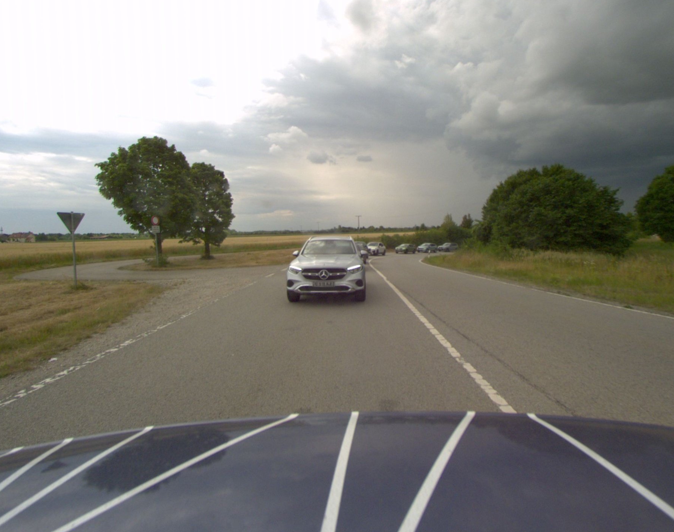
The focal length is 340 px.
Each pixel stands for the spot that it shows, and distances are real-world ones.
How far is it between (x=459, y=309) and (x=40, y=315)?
1010cm

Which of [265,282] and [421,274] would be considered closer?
[265,282]

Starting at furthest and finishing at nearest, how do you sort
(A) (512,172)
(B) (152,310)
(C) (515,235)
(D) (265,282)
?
(A) (512,172)
(C) (515,235)
(D) (265,282)
(B) (152,310)

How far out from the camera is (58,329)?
7138 mm

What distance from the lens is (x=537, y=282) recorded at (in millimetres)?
13016

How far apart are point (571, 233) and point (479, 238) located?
11001 millimetres

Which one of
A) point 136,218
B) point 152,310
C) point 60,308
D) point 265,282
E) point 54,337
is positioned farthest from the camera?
point 136,218

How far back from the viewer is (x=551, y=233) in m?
22.7

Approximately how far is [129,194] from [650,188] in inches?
2029

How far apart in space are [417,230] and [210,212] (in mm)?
49697

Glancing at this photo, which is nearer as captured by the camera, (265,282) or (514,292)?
(514,292)

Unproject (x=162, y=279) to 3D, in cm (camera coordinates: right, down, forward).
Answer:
(-778, 58, 1604)

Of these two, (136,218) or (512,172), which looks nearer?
(136,218)

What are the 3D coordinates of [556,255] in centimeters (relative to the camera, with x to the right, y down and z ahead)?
(1303, -66, 1956)

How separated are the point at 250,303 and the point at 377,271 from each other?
971 cm

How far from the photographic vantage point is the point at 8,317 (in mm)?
8862

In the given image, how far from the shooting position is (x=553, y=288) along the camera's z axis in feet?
38.4

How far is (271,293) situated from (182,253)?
29534 millimetres

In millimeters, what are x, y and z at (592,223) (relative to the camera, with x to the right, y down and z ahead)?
(17933, -3003, 22862)

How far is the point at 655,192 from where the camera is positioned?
35917 mm

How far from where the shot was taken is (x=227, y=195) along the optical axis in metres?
30.3

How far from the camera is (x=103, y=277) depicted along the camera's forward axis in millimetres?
17959

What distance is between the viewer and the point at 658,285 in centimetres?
1025
